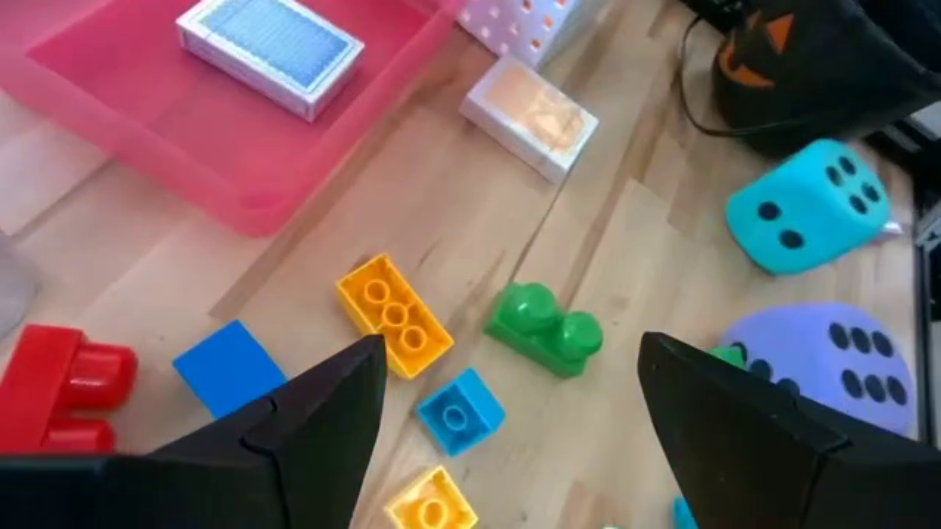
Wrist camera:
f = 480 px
Would the fingertips overshoot the green brick at (543, 324) if the gripper advanced 300 mm? yes
Pick the green brick at (543, 324) as your reference: is the yellow-orange brick at (391, 312) to the left or to the right in the frame? left
If the gripper has to avoid the small blue brick at (458, 409), which way should it move vertically in the image, up or down? up
With respect to the picture, does the small blue brick at (458, 409) head down or up to reach the yellow-orange brick at (391, 312)? up
Is rightward gripper motion going to take it away from the small blue brick at (458, 409)? yes
Does pushing the gripper 70 mm ahead make its fingertips overshoot the small blue brick at (458, 409)? no
Direction in the image for moving the green brick at (543, 324) to the small blue brick at (458, 409)? Answer up or down. down
